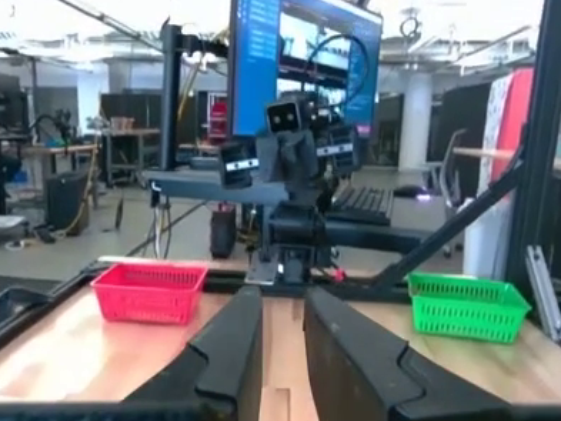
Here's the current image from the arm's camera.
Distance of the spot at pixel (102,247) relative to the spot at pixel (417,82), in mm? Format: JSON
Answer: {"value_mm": 3251}
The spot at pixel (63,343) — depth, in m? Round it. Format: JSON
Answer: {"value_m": 0.56}
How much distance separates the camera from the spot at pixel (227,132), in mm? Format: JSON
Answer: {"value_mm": 1101}
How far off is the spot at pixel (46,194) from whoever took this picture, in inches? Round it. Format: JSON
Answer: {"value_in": 158}
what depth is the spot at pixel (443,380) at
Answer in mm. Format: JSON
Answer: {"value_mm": 65}
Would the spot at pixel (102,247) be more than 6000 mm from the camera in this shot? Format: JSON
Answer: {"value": false}
